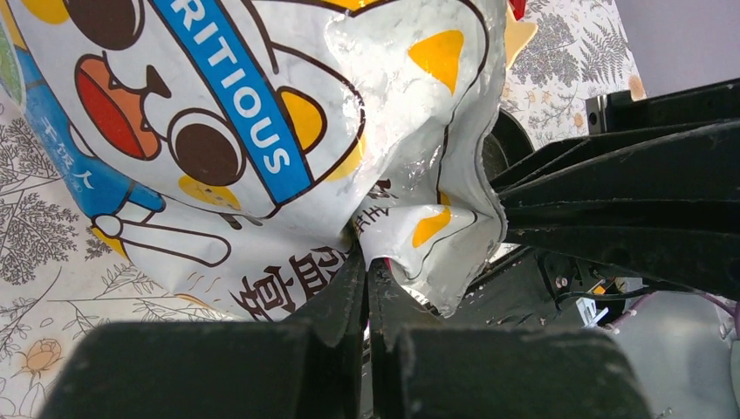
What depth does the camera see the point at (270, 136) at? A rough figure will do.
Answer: approximately 111 mm
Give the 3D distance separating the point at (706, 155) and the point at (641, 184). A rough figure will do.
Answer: approximately 18 mm
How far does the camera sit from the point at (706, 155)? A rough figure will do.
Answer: approximately 105 mm
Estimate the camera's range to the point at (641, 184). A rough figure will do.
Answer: approximately 120 mm
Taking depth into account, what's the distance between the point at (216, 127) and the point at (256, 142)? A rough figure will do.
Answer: approximately 13 mm
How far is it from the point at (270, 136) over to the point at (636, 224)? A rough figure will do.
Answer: approximately 123 mm
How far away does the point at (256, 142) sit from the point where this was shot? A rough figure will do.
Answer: approximately 113 mm
